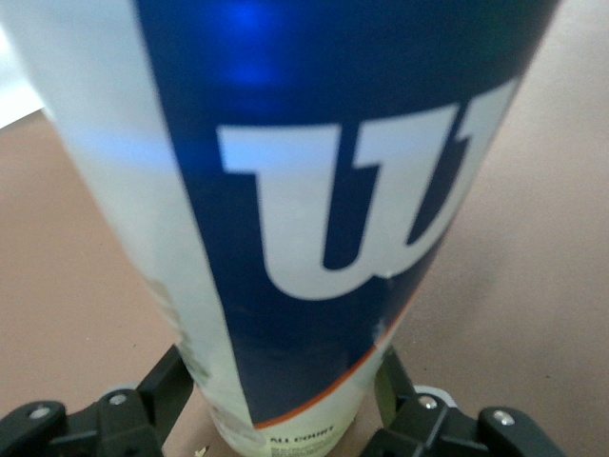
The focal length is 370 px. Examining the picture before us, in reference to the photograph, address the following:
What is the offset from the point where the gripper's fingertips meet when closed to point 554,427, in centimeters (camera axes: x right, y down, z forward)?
(13.7, 3.8, 2.3)

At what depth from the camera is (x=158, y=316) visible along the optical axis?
0.230m

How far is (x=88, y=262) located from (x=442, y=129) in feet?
0.886

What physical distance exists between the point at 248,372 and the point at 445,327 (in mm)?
167

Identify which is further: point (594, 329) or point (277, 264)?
point (594, 329)

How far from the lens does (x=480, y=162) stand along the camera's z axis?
0.222 feet

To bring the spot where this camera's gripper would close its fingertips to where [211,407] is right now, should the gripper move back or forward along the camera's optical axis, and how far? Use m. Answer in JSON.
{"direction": "back", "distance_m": 0.035}

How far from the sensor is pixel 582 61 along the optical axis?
43.8cm

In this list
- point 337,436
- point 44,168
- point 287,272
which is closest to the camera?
point 287,272

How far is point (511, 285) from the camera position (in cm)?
24.2

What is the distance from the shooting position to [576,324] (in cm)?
22.3

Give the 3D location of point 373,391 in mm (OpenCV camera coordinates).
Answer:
(36, 87, 201)

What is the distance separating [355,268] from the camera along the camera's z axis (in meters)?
0.066

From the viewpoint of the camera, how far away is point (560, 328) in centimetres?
22.2

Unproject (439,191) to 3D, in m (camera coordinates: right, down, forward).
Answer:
(0.022, -0.007, 0.061)

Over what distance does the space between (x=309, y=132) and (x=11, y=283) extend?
0.285 meters

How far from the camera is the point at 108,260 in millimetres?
258

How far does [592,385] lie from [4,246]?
38.9 centimetres

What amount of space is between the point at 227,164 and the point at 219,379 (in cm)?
7.1

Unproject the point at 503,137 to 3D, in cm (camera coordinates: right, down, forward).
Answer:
(18.5, -8.9, 34.5)

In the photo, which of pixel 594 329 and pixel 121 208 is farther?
pixel 594 329

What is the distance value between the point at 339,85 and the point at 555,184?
1.080ft

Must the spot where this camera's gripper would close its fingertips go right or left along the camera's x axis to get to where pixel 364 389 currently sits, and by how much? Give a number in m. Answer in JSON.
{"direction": "right", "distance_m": 0.030}

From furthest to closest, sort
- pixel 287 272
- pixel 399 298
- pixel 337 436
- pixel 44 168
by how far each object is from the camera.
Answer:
1. pixel 44 168
2. pixel 337 436
3. pixel 399 298
4. pixel 287 272

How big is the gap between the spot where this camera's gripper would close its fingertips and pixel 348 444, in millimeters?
58

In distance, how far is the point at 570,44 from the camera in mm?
469

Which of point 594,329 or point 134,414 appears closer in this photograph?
point 134,414
